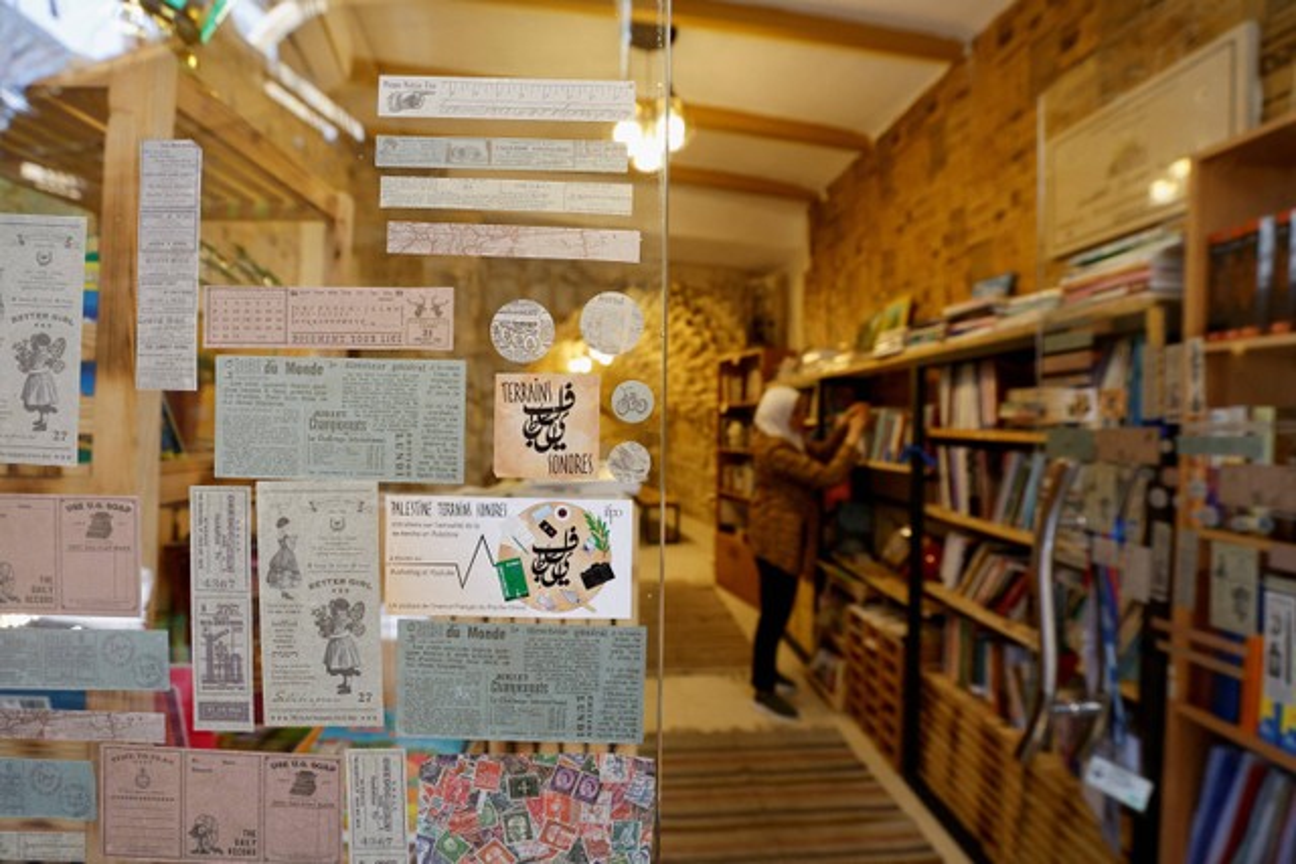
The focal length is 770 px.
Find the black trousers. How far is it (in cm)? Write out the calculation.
Pixel: (770, 622)
Edge pixels: (762, 688), (778, 569)
Apparent size = √((778 − 762)² + (688 − 569)²) = 120 px
Actual size ≈ 62.9 cm
Distance = focal length × actual size ÷ apparent size = 770 × 62.9 ÷ 120 = 403.6 cm
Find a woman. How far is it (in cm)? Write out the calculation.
Pixel: (788, 519)
Edge pixels: (764, 709), (804, 397)
Apparent size = √((804 − 764)² + (709 − 397)²) = 315 px
Actual size ≈ 163.1 cm
Distance = focal length × actual size ÷ apparent size = 770 × 163.1 ÷ 315 = 398.7 cm
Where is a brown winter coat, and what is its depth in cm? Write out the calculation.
Pixel: (792, 496)
Edge pixels: (774, 565), (808, 442)
Apparent size = √((808 − 774)² + (565 − 442)²) = 128 px
Actual size ≈ 66.3 cm
Distance = focal length × actual size ÷ apparent size = 770 × 66.3 ÷ 128 = 398.8 cm
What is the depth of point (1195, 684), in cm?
210.7
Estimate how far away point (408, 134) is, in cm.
130.2
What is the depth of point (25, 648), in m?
1.31
